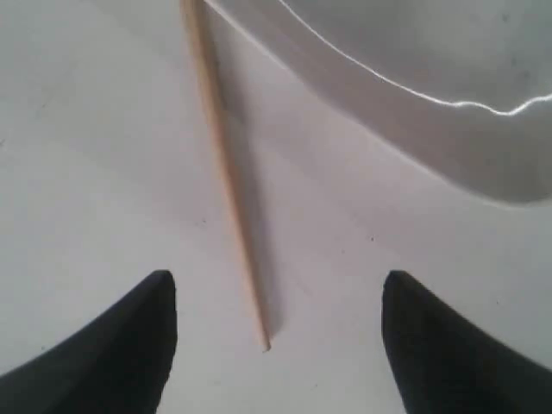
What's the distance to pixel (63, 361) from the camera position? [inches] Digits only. 2.9
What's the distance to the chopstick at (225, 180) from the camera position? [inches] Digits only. 6.5
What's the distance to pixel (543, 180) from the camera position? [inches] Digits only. 6.8
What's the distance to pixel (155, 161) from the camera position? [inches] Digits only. 6.4
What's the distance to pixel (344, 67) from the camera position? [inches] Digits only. 6.3
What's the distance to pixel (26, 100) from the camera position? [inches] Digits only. 6.2
